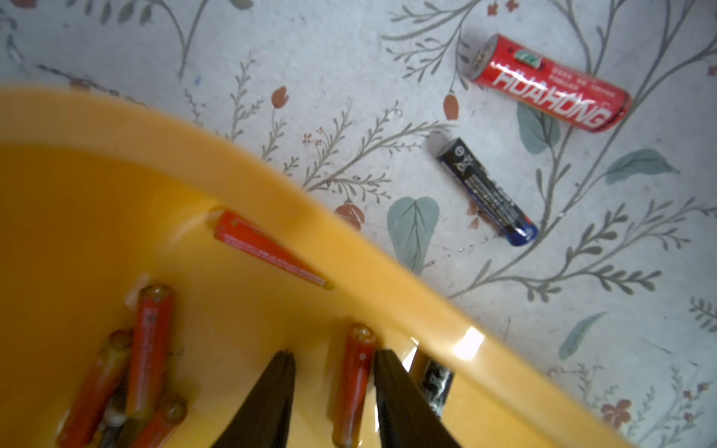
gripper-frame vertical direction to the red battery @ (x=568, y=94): Up
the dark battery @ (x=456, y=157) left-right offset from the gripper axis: 4.0 centimeters to the right
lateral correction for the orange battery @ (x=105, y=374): 8.3 centimeters to the left
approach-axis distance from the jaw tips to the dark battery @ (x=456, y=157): 2.4 centimeters
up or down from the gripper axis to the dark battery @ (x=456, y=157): Up
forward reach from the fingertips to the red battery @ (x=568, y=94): 3.0 centimeters
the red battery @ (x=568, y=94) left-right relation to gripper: Right
